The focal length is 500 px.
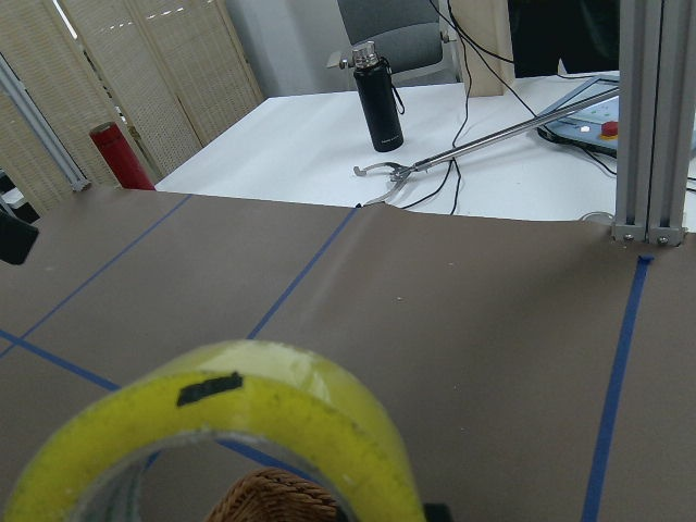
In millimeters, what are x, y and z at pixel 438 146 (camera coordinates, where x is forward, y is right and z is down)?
(1076, 194, -242)

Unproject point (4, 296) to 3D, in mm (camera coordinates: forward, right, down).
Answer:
(921, -633, 69)

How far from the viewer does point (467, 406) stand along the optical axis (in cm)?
46.5

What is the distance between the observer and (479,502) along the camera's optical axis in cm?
39.6

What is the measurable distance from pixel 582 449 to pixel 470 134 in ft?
2.618

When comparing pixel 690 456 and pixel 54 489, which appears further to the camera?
pixel 690 456

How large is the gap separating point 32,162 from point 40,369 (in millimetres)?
1134

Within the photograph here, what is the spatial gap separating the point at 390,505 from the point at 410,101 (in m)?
1.284

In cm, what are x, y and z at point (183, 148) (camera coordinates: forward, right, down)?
(195.8, -64.4, -43.2)

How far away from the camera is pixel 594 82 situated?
1.046 m

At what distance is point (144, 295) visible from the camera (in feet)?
2.554

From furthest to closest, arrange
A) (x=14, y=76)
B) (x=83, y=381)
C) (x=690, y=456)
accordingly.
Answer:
(x=14, y=76), (x=83, y=381), (x=690, y=456)

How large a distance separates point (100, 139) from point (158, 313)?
0.589 meters

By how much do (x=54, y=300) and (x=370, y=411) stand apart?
34.43 inches

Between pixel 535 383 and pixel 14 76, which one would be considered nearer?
pixel 535 383

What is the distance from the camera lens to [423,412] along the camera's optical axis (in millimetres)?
474

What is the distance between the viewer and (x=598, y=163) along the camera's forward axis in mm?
859

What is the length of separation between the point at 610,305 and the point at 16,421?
2.367 ft

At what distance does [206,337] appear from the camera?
655mm

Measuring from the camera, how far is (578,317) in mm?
504

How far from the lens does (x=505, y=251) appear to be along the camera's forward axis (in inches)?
23.99

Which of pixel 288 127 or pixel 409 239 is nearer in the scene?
pixel 409 239

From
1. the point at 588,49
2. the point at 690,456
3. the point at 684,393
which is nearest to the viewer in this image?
the point at 690,456
